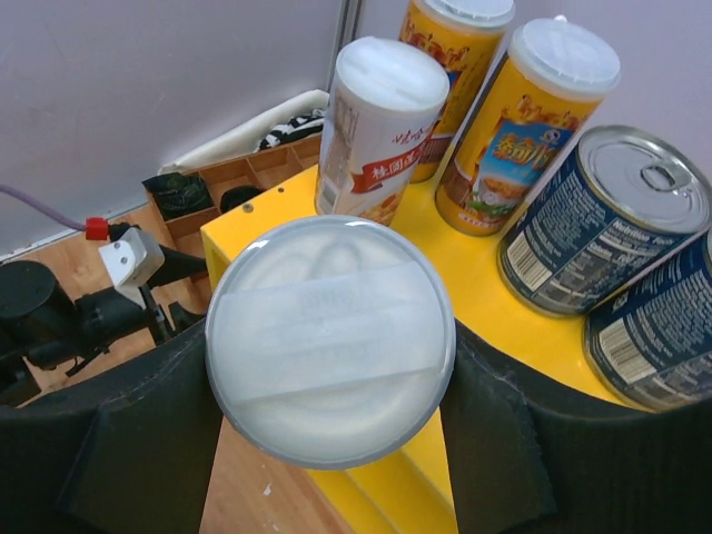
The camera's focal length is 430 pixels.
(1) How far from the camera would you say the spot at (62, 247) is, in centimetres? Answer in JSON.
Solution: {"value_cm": 66.8}
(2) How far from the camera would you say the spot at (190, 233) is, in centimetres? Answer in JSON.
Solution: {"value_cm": 69.5}
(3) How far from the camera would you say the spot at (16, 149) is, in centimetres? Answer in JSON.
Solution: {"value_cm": 57.8}
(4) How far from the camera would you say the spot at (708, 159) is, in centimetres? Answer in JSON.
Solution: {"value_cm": 46.2}
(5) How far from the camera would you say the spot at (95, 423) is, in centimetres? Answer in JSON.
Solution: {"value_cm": 6.6}
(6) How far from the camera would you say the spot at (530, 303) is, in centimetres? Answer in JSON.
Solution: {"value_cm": 31.7}
